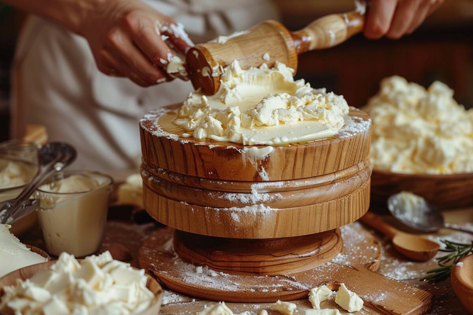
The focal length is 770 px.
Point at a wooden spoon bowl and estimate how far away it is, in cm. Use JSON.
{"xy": [414, 247], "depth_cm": 91.2}
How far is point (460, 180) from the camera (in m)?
1.013
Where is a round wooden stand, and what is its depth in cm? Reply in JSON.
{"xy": [259, 252], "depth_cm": 81.9}
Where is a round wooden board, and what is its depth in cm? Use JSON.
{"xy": [244, 162], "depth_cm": 75.0}
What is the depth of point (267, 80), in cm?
88.0
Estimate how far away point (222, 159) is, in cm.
75.1
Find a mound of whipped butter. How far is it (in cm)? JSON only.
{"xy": [263, 108], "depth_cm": 78.6}
